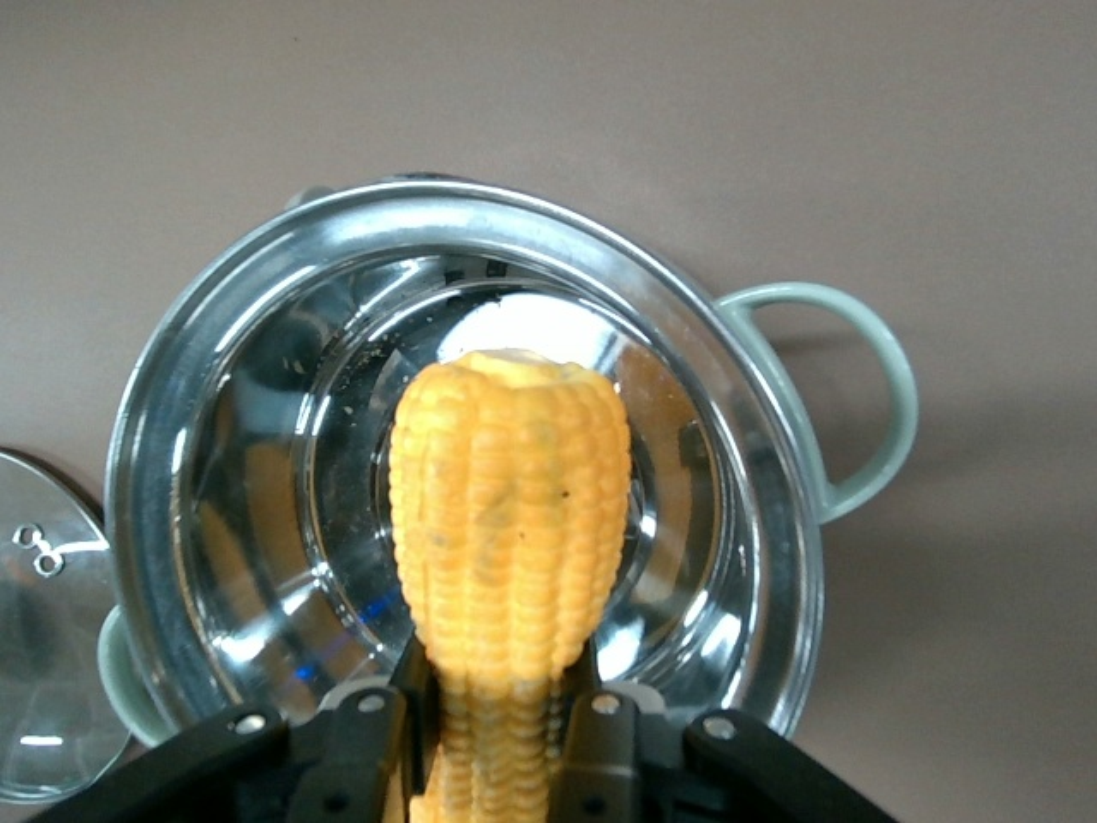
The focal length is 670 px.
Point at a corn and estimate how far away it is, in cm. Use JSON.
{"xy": [508, 480], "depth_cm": 12.2}
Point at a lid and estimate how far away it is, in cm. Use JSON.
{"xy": [62, 736], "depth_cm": 40.9}
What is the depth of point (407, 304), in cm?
27.4
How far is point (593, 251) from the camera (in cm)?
18.9
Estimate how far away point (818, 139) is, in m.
0.287
